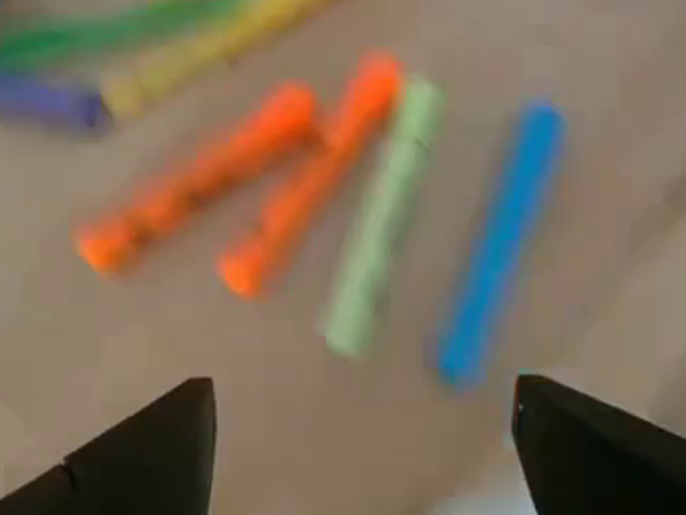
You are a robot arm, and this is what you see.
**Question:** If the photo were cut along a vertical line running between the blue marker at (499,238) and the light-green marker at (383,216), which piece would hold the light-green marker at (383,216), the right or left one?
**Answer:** Left

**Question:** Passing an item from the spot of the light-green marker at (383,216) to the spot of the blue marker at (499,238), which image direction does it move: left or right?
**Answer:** Right

